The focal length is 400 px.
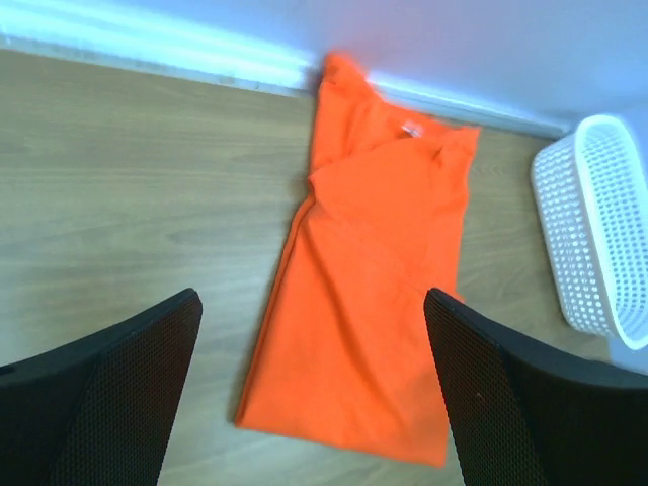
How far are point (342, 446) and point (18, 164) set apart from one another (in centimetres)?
34.8

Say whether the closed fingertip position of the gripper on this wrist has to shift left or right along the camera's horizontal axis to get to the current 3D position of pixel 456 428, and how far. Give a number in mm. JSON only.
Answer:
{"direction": "right", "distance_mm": 43}

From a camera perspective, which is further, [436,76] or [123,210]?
[436,76]

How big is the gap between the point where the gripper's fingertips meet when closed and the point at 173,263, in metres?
0.206

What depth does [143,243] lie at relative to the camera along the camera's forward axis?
30.8 cm

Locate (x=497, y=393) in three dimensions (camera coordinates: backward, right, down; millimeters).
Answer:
(-86, 37, 32)

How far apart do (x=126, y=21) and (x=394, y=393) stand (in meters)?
0.420

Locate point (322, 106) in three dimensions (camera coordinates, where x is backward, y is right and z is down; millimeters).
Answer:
(-411, -5, -147)

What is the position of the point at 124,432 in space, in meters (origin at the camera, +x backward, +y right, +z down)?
(-0.093, -0.048, 0.044)

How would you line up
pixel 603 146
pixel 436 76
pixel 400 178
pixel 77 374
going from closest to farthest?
pixel 77 374 → pixel 400 178 → pixel 436 76 → pixel 603 146

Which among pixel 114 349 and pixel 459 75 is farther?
pixel 459 75

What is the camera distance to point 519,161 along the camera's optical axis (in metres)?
0.632

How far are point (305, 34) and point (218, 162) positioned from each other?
0.158 m

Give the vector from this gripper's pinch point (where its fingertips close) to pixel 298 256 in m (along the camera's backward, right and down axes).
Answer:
(-0.220, -0.021, -0.009)

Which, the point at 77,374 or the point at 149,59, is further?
the point at 149,59

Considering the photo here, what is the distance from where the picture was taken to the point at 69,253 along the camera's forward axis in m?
0.280

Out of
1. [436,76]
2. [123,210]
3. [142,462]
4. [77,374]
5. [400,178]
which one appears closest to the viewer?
[77,374]

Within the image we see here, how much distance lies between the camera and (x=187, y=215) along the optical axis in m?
0.330

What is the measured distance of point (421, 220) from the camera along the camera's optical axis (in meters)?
0.468

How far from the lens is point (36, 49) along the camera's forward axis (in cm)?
28.5

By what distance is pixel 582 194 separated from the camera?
1.839 ft

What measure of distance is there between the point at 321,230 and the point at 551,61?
1.299 ft

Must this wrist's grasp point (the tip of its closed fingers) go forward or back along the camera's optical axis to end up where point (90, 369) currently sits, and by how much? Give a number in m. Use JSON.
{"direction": "back", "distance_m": 0.069}

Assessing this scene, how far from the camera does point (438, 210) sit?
1.612ft

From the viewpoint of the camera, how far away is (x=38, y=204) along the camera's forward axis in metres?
0.273

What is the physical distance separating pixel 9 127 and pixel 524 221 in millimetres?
635

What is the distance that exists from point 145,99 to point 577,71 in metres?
0.563
